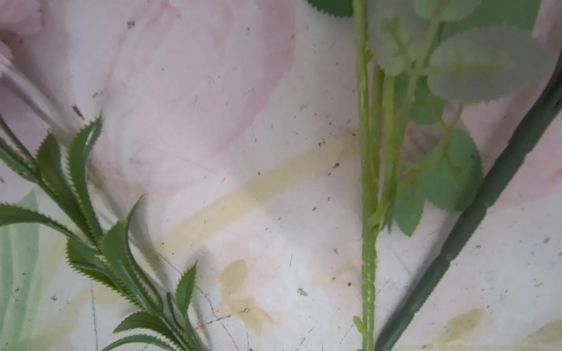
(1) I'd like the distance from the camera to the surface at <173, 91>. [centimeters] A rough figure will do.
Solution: 13 centimeters
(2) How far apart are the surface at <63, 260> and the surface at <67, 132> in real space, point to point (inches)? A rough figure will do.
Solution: 2 inches
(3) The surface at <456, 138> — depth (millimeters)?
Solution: 118 millimeters
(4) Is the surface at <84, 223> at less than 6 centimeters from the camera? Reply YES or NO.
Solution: NO
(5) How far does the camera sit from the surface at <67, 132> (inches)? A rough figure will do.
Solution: 5 inches
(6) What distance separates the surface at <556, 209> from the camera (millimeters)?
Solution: 123 millimeters
